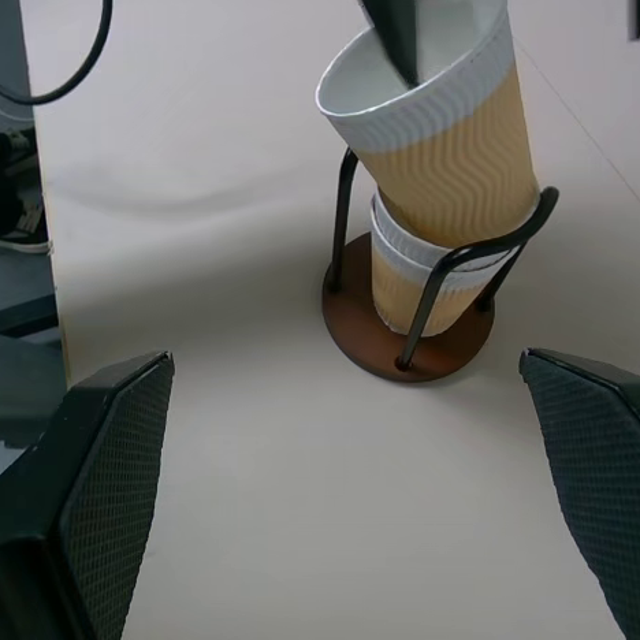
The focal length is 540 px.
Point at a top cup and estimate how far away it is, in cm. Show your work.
Pixel: (442, 144)
Opposite edges: (342, 135), (521, 105)
Apparent span = sqrt((521 - 342)**2 + (135 - 105)**2) = 181 px
Actual span ~ 6.5 cm
Distance = focal length * actual span / apparent span = 540 * 6.5 / 181 = 19.4 cm
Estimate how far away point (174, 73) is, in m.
0.43
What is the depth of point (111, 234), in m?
0.37
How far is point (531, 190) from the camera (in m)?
0.22
